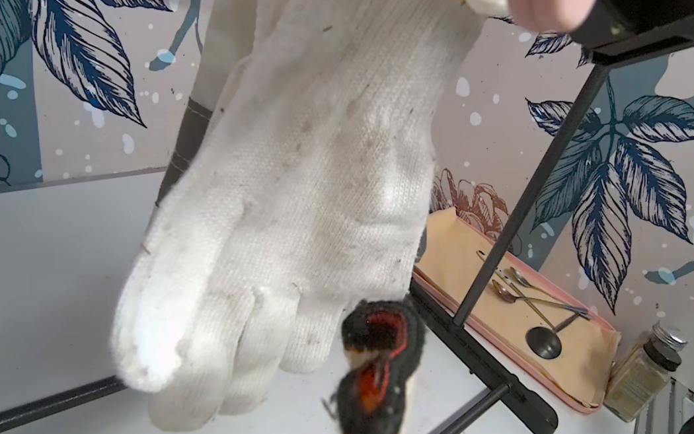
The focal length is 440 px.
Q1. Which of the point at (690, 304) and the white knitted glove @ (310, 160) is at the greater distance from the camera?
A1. The point at (690, 304) sits farther back.

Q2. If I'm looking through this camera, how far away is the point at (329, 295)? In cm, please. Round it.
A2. About 20 centimeters.

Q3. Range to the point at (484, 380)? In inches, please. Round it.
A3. Around 22 inches.

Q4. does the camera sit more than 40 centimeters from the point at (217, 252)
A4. no

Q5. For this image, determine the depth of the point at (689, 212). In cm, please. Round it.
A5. Its depth is about 66 centimeters.

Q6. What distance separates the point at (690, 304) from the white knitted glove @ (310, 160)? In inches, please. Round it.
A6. I'd say 30 inches.

